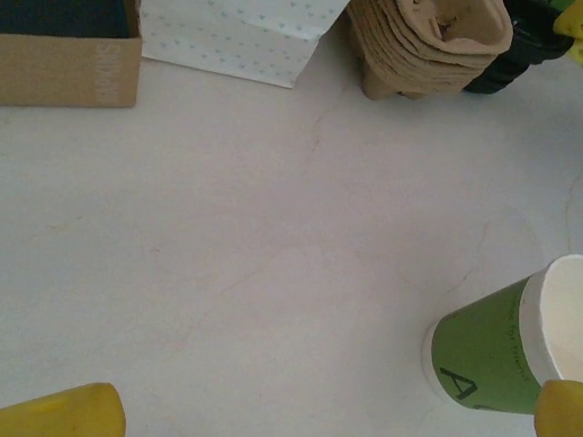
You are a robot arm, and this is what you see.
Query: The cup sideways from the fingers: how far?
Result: right: 14.3 centimetres
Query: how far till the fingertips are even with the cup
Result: approximately 14.3 centimetres
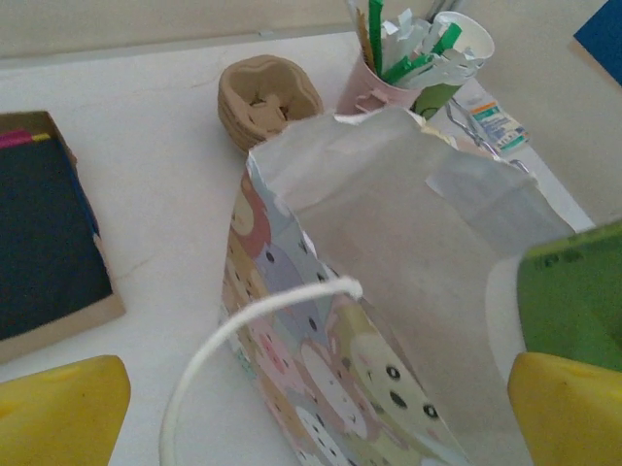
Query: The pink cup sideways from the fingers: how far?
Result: right: 6.1 centimetres
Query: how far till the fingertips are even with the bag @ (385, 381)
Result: approximately 3.1 centimetres
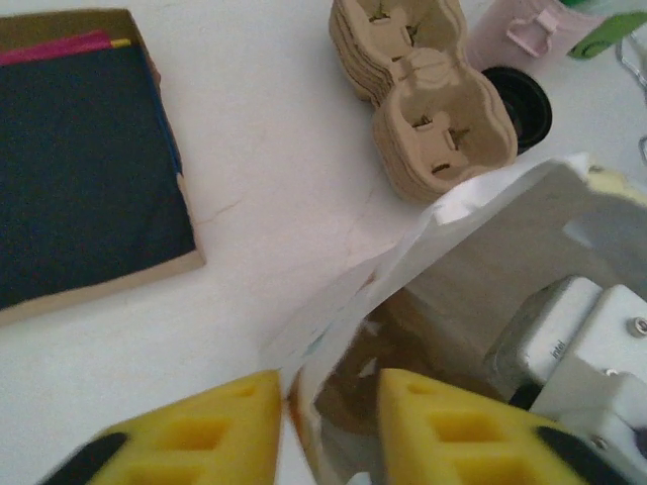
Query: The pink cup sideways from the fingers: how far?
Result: right: 18.0 centimetres
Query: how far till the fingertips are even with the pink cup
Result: approximately 34.6 centimetres
